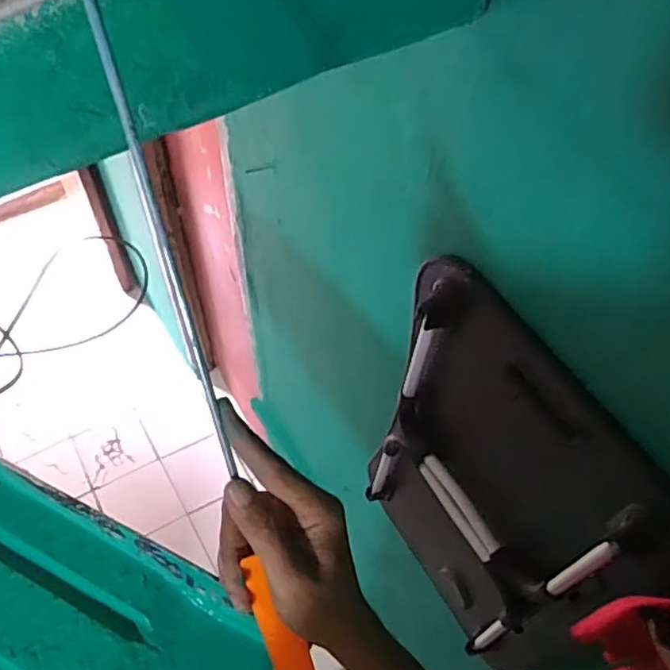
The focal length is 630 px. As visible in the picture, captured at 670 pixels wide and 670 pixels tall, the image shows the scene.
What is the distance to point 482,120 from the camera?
0.56 meters

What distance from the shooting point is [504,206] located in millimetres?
571

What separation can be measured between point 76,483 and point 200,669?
2.45m

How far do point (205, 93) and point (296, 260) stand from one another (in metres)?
0.73

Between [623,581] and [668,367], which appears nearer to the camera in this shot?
[668,367]

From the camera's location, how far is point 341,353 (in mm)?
1189

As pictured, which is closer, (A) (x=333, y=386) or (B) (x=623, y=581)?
(B) (x=623, y=581)

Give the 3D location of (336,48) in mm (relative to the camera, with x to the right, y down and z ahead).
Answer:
(-2, -184, 455)

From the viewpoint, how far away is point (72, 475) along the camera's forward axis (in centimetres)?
267.3

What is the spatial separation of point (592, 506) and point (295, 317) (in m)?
0.79

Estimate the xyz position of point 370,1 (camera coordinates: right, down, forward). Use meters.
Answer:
(0.019, -0.207, 0.446)

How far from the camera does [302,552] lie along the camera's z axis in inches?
12.46

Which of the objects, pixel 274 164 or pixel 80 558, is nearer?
pixel 80 558

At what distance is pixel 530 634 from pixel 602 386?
414 mm

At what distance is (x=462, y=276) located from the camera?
660 millimetres

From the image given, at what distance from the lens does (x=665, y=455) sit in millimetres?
508

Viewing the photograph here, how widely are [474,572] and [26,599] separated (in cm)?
64.4

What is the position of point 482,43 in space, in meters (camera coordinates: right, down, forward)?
(0.107, -0.214, 0.534)

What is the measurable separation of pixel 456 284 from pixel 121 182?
7.865 feet

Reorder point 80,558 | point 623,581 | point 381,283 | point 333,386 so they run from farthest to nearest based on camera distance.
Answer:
1. point 333,386
2. point 381,283
3. point 623,581
4. point 80,558

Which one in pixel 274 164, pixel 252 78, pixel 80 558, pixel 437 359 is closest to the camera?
pixel 252 78

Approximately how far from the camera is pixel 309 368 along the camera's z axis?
136.0 centimetres

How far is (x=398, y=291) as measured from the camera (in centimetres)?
86.9
